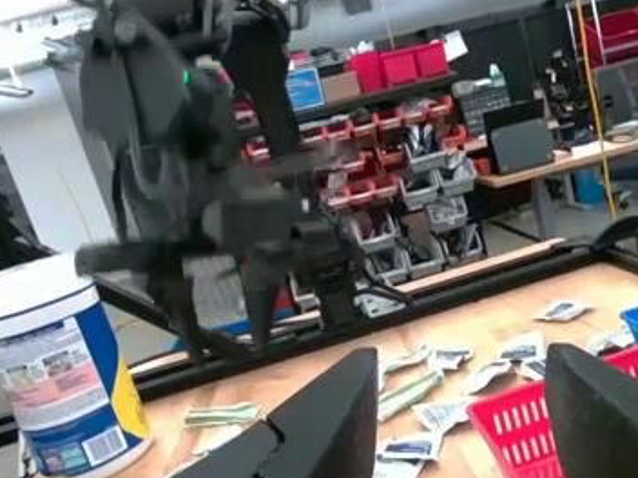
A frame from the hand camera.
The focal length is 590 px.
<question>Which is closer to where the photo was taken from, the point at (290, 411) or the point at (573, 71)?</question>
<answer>Measured from the camera, the closer of the point at (290, 411) and the point at (573, 71) is the point at (290, 411).</answer>
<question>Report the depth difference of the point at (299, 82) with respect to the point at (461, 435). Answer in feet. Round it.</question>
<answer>The point at (299, 82) is farther from the camera than the point at (461, 435) by 6 feet.</answer>
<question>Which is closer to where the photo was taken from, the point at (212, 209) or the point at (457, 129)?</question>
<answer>Of the point at (212, 209) and the point at (457, 129), the camera is closer to the point at (212, 209).</answer>
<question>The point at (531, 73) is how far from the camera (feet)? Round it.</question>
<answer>The point at (531, 73) appears at a camera distance of 16 feet.</answer>
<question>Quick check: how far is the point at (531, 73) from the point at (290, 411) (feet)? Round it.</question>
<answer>As the crow flies, the point at (531, 73) to the point at (290, 411) is 17 feet.</answer>
